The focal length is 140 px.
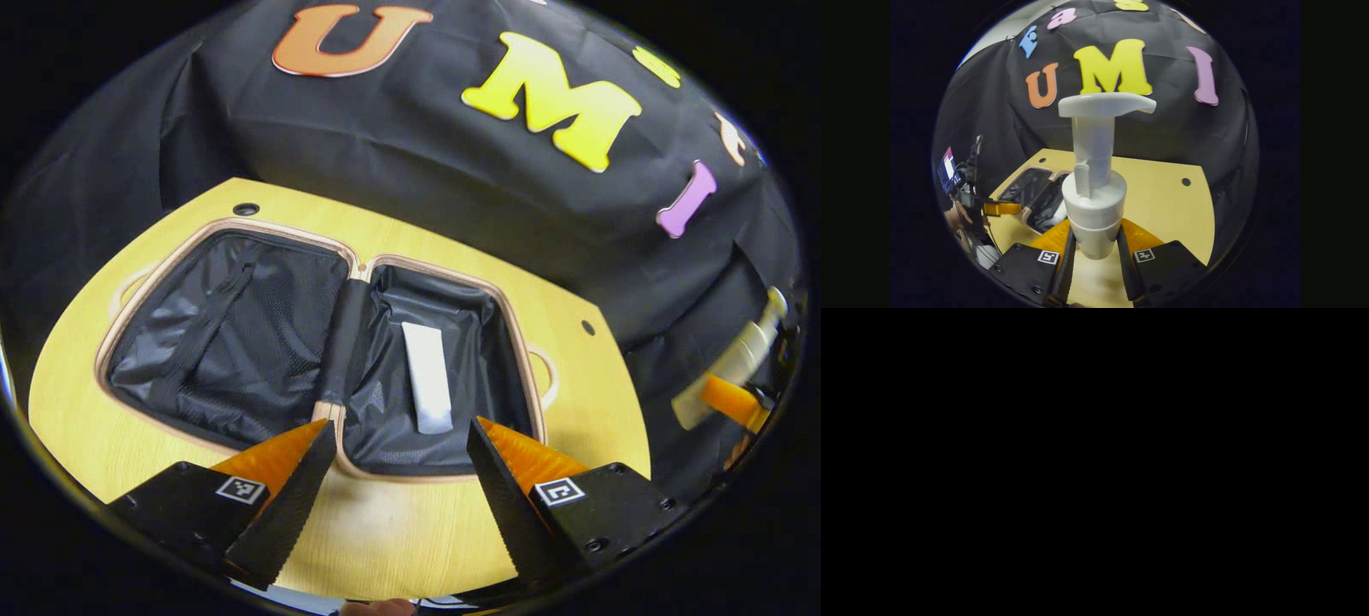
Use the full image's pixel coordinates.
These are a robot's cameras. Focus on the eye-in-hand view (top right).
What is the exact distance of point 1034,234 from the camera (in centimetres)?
38.4

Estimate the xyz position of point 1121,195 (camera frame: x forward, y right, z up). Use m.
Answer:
(0.084, 0.017, -0.029)

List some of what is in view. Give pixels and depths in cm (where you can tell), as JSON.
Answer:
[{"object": "white pump bottle", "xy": [1095, 192], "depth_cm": 8.5}, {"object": "open suitcase", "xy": [1034, 196], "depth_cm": 52.1}, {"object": "table", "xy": [1164, 201], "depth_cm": 44.2}, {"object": "lit screen", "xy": [948, 168]}]

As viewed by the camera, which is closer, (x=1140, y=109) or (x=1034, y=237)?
(x=1140, y=109)

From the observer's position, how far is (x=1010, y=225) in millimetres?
414

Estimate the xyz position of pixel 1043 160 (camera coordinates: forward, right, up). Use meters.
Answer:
(0.860, -0.354, -0.034)

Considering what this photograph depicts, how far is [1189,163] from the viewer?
61.0cm

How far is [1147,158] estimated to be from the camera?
2.312ft

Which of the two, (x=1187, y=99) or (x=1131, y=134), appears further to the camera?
(x=1131, y=134)

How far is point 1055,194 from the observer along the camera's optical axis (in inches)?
21.73

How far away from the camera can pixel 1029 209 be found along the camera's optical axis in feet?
1.516

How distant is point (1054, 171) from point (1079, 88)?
0.518 m

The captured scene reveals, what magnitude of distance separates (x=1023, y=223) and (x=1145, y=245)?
529 millimetres

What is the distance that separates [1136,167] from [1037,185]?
0.501 metres

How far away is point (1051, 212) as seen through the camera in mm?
469

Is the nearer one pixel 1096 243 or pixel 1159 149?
pixel 1096 243

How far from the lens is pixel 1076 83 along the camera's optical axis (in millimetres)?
626

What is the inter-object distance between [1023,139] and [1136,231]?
1.190 metres
